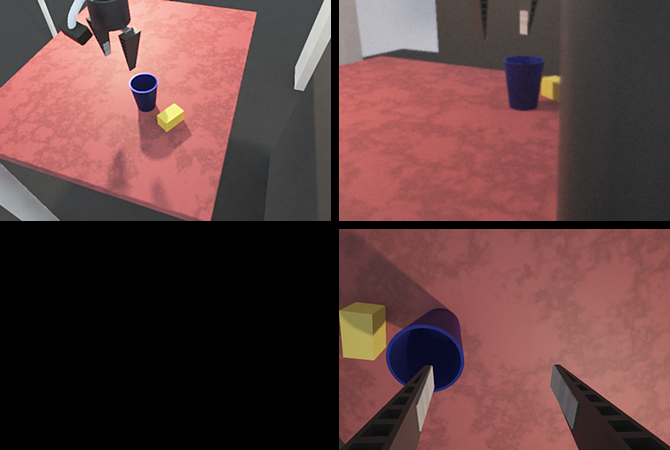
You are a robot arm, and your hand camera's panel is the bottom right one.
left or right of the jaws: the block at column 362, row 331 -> Left
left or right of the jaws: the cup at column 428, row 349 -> Left
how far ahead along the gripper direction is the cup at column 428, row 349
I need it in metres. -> 0.104 metres
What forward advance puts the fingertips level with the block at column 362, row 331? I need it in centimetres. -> 9.4 centimetres
